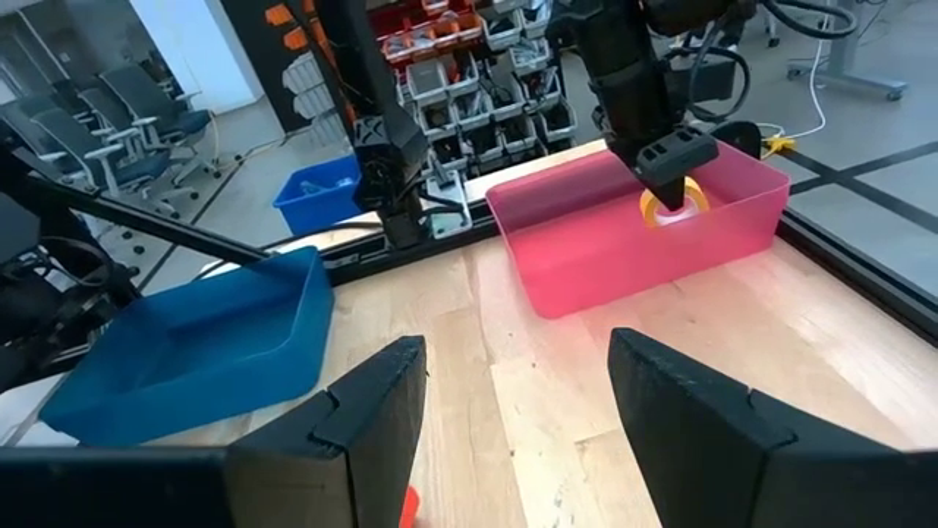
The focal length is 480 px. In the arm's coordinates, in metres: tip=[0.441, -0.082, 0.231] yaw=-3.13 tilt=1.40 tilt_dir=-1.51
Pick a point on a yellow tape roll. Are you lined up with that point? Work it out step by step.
Yellow tape roll: at (652, 214)
Spot straight below the gripper: below the image
Error right in the image ≈ 0.129 m
Error up in the image ≈ 0.346 m
Image right, in the arm's axes = (cos(yaw), sin(yaw)) = (cos(-3.13), sin(-3.13)) = (-1.000, -0.012)
Image up, in the arm's axes = (-sin(yaw), cos(yaw)) = (0.012, -1.000)
Move = error right × image right + error up × image up = 0.129 × (-1.000, -0.012) + 0.346 × (0.012, -1.000) = (-0.125, -0.348) m
Goal = tip + move = (0.441, -0.082) + (-0.125, -0.348) = (0.316, -0.430) m
Distance to move = √((-0.125)² + (-0.348)²) = 0.370 m
Lined up (within 0.02 m)? 0.370 ≥ 0.02, so no
